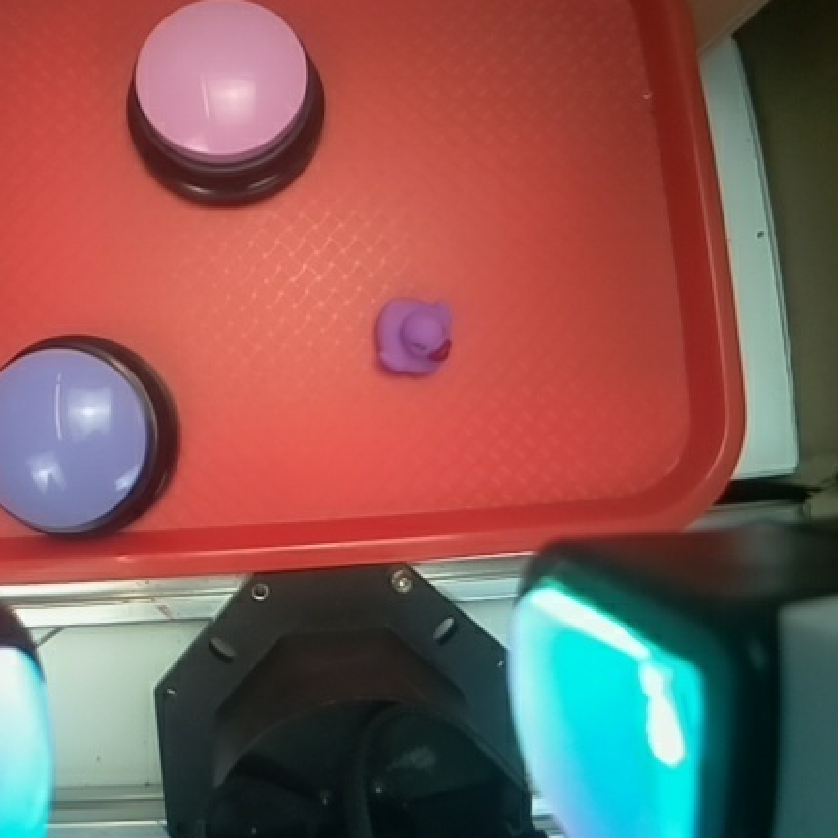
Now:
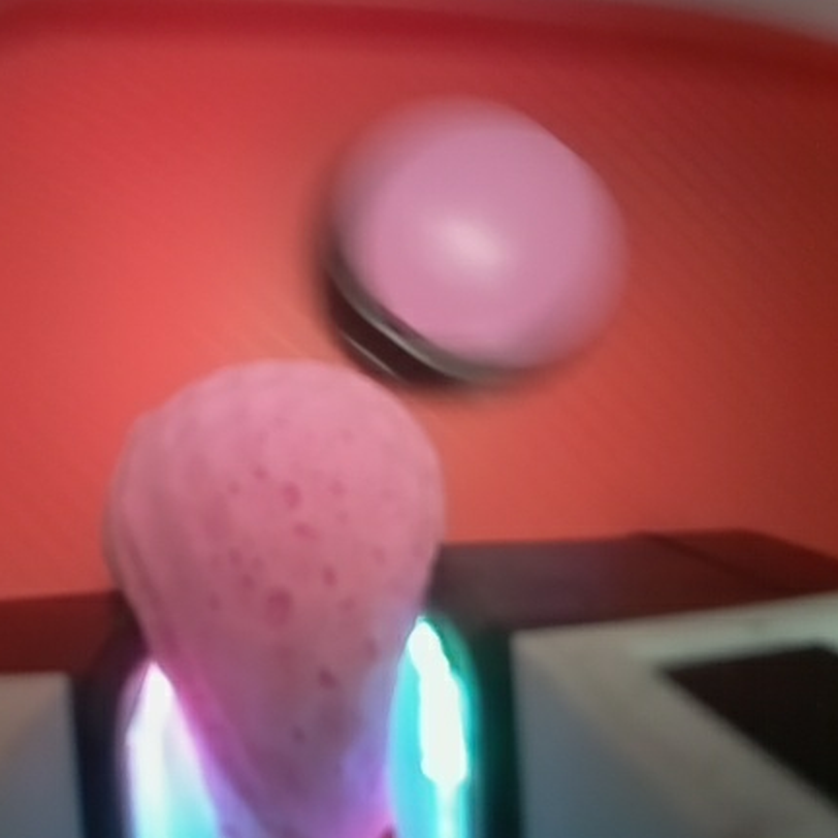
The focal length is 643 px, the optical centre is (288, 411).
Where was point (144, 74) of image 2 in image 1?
[1, 9]
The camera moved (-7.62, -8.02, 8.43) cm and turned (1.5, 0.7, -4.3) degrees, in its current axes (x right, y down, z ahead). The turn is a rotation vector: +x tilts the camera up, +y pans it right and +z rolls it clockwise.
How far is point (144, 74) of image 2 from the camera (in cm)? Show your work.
Same point in image 1: (1, 9)
Lens distortion: too large to triangulate
Depth by eye ~ 20.0 cm
